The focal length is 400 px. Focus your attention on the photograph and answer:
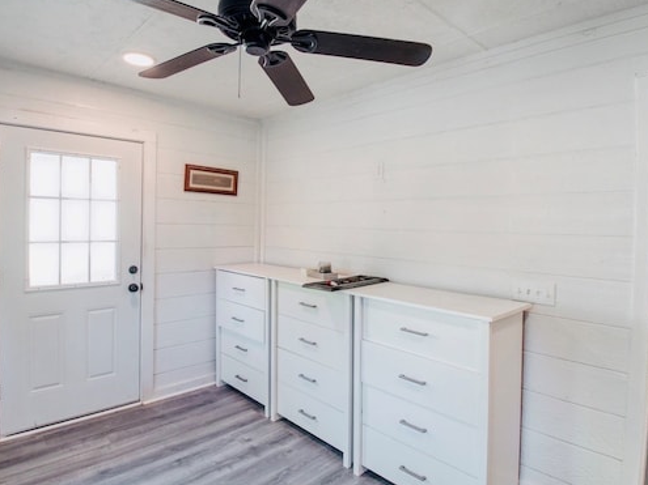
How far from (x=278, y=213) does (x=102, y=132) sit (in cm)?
149

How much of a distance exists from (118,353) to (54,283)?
682mm

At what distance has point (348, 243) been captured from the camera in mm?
2952

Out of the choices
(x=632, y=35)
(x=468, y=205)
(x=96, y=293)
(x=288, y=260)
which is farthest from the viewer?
(x=288, y=260)

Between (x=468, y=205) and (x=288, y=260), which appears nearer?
(x=468, y=205)

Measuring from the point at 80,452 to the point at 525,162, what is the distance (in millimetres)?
3024

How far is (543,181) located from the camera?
2031mm

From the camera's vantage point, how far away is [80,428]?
2642 mm

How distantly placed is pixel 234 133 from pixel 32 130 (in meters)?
1.50

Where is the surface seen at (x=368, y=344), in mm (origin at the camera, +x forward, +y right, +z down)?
(2206, 240, 557)

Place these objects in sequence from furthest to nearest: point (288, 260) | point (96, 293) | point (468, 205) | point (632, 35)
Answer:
point (288, 260) → point (96, 293) → point (468, 205) → point (632, 35)

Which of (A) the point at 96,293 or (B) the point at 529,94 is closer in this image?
(B) the point at 529,94

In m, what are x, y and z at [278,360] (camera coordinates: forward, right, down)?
(2.78, -0.32, 0.82)

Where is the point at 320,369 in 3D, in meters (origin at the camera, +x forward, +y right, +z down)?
(2.48, -0.03, 0.78)

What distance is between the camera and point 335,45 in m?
1.42

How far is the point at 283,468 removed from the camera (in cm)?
228

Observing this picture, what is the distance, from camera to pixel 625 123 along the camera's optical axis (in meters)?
1.79

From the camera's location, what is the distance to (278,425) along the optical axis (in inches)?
108

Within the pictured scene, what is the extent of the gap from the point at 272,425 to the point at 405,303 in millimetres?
1419

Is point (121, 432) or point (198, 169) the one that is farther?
point (198, 169)

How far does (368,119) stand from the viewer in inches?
111

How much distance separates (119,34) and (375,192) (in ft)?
5.79

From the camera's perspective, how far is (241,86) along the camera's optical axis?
9.15 feet
